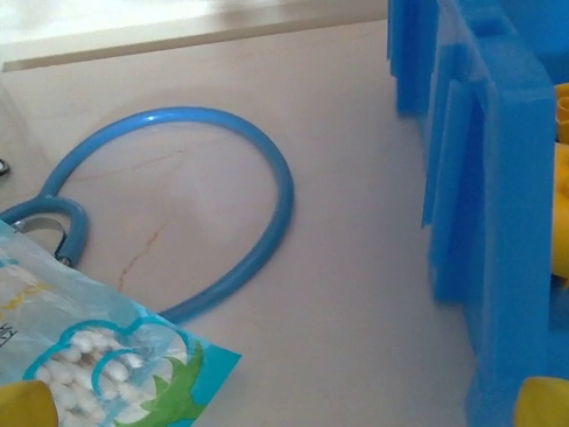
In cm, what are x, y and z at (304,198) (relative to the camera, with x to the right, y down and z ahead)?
(1.1, -0.8, 24.4)

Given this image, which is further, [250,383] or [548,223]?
[250,383]

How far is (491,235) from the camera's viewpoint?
105mm

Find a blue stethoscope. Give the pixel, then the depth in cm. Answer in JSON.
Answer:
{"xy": [283, 176], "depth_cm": 25.1}

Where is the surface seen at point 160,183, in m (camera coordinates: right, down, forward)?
(-0.073, -0.017, 0.269)

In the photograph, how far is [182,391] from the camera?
0.16m

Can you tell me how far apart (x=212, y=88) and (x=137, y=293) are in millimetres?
185

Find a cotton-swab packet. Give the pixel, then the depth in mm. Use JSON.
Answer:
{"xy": [54, 351], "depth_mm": 163}

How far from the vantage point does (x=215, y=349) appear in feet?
0.56

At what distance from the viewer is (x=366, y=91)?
1.019ft

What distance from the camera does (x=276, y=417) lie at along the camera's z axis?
0.536 feet

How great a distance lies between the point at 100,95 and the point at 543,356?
0.35 meters

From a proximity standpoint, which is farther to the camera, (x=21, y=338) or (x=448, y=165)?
(x=21, y=338)

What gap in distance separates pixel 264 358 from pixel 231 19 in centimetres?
33.6

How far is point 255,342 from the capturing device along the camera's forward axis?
18.6 centimetres

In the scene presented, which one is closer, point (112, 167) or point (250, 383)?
point (250, 383)

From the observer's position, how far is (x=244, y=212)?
24.2cm

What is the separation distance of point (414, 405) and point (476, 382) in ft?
0.15

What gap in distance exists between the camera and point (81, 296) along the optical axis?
19.0cm

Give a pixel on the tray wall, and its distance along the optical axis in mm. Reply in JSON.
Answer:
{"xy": [494, 197], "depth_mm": 102}
